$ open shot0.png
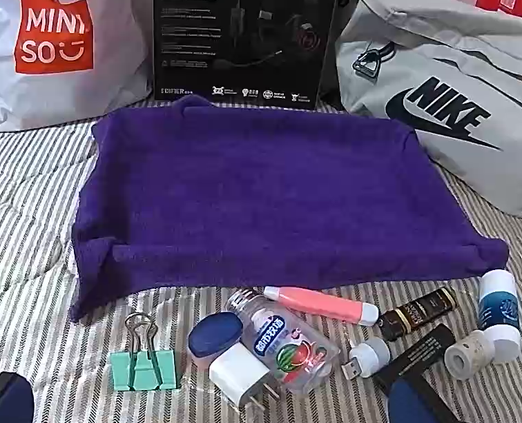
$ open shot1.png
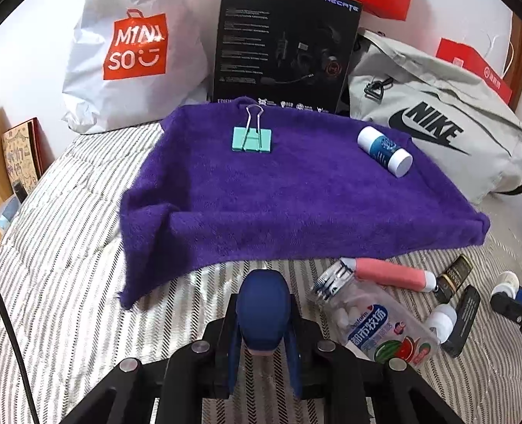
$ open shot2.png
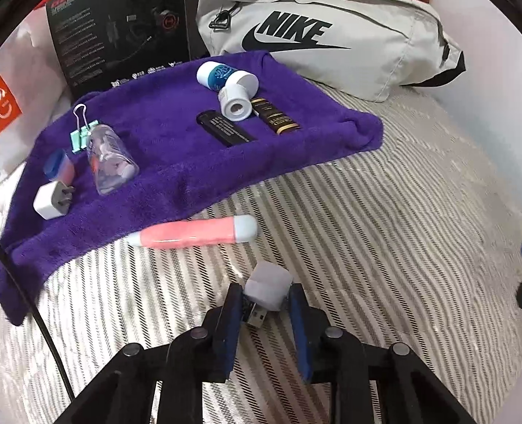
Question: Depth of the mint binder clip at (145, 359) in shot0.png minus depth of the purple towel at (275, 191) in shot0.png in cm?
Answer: -15.4 cm

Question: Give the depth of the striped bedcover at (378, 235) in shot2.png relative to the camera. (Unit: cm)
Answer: 14.7 cm

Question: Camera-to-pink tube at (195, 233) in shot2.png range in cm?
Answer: 13.3 cm

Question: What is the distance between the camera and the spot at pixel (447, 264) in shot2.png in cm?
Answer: 13.3 cm

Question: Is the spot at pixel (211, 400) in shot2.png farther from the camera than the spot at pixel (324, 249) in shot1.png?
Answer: no

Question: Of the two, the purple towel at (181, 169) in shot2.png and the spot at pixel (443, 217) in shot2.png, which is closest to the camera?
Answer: the purple towel at (181, 169) in shot2.png

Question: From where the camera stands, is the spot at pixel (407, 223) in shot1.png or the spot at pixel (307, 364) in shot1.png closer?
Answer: the spot at pixel (307, 364) in shot1.png

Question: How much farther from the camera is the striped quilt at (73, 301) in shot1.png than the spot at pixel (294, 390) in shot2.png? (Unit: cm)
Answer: 2.2 cm

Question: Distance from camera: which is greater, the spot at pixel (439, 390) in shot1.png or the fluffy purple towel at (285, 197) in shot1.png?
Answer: the fluffy purple towel at (285, 197) in shot1.png

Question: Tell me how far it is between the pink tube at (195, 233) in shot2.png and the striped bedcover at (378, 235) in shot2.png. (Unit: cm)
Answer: 12.6 cm

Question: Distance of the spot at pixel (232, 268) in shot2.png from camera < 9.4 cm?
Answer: no

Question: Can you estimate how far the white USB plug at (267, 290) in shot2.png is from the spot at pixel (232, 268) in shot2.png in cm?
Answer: 3.3 cm

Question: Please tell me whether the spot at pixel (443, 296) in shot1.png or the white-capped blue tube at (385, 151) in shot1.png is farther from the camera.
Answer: the white-capped blue tube at (385, 151) in shot1.png

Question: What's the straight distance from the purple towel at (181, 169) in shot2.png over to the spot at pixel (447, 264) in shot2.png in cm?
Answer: 20.9 cm

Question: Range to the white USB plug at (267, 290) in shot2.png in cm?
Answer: 10.7 cm

